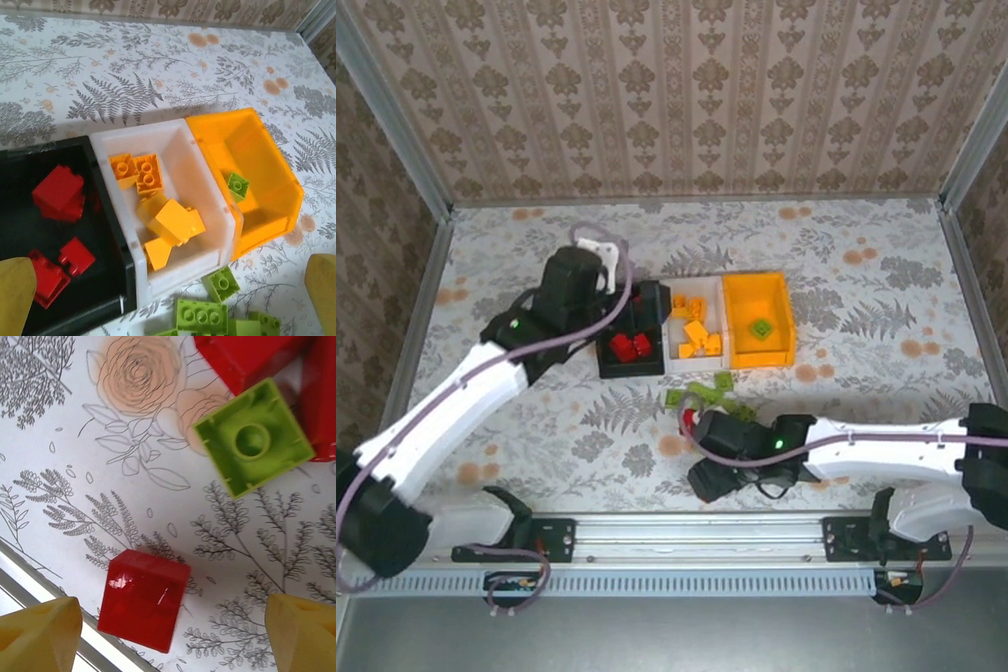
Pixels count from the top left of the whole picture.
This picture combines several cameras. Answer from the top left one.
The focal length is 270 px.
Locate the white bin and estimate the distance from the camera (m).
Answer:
(140, 130), 0.310 m

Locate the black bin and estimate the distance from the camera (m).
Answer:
(0, 224), 0.287 m

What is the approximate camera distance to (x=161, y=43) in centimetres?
51.0

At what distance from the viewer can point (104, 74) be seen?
1.412 ft

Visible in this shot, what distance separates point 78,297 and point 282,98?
0.52 m

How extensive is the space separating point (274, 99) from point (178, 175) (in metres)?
0.32

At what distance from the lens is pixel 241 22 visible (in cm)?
65.8

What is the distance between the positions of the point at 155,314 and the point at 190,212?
4.81 inches

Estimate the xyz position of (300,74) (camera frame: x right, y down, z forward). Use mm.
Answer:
(304, -215, 626)

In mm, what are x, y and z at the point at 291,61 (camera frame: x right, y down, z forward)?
(289, -251, 640)

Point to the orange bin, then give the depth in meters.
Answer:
[257, 151], 0.396 meters

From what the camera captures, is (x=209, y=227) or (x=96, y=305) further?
(x=209, y=227)

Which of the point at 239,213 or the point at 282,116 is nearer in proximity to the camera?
the point at 239,213

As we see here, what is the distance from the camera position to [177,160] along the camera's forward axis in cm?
35.6

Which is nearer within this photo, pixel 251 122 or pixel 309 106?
pixel 251 122

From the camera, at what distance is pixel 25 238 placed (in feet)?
0.95

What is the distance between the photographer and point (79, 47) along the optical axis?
438mm

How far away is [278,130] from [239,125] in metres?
0.15

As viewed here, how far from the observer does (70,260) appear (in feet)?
0.88

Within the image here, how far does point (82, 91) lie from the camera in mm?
402
